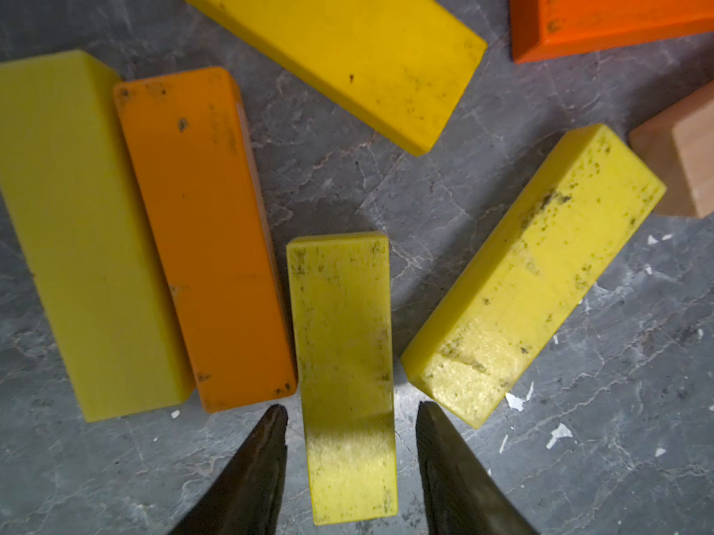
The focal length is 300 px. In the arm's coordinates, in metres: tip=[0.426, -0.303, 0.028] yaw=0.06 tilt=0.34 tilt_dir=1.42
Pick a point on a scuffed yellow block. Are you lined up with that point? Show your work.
Scuffed yellow block: at (343, 352)
Spot straight below the gripper: (352, 425)
Error right in the picture ≈ -0.004 m
Error up in the picture ≈ 0.023 m
Picture right, in the arm's axes = (cos(yaw), sin(yaw)) = (cos(0.06), sin(0.06)) = (0.998, 0.060)
Picture up, in the arm's axes = (-sin(yaw), cos(yaw)) = (-0.060, 0.998)
Move = error right × picture right + error up × picture up = -0.004 × (0.998, 0.060) + 0.023 × (-0.060, 0.998) = (-0.005, 0.023) m
Target = tip + move = (0.426, -0.303) + (-0.005, 0.023) = (0.421, -0.280) m
Length of the move = √((-0.005)² + 0.023²) = 0.024 m
Lined up (within 0.02 m)? 0.024 ≥ 0.02, so no
